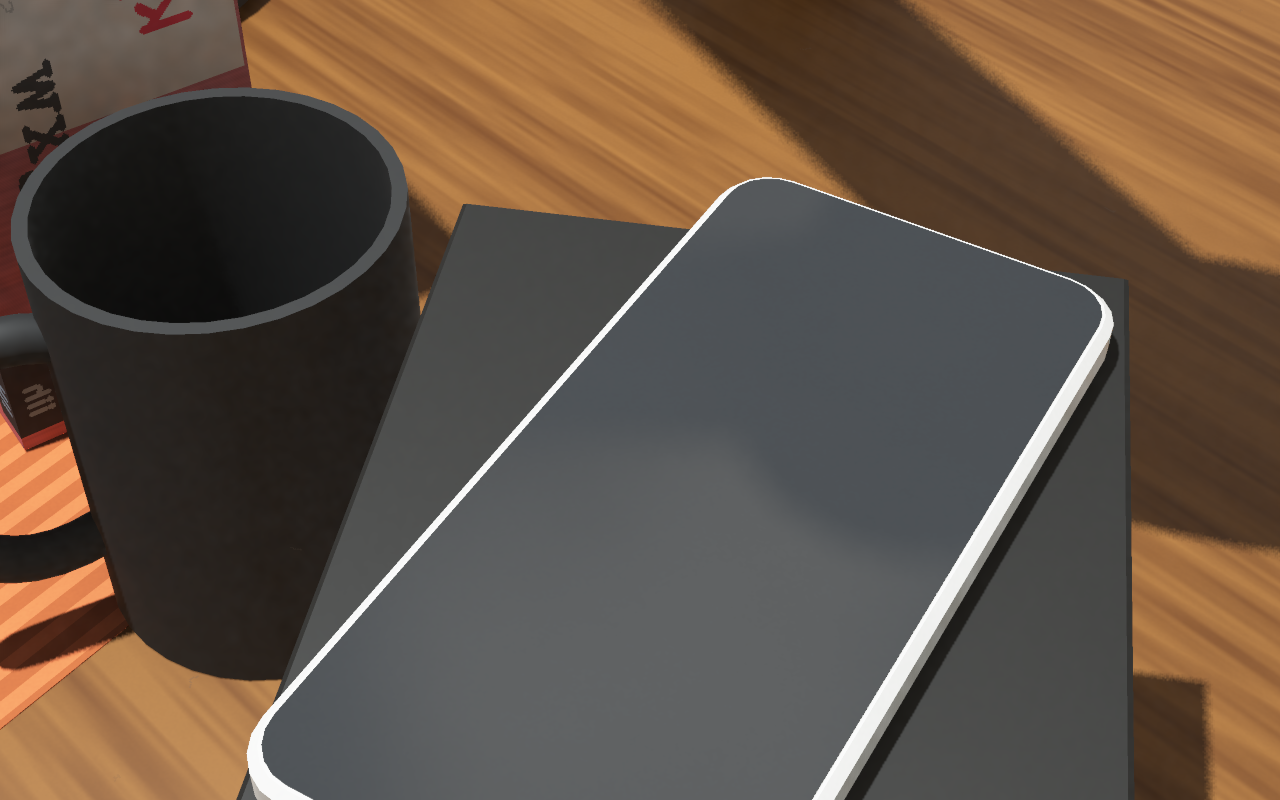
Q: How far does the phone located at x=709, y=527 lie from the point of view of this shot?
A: 27.1 cm
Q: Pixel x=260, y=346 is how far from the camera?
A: 34.4 cm
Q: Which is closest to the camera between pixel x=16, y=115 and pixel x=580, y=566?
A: pixel x=580, y=566
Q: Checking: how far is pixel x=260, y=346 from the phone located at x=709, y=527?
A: 11.0 cm
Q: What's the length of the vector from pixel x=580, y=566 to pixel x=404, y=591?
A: 2.4 cm
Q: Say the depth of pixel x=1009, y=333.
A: 30.0 cm
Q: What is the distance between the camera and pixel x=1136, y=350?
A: 48.3 cm
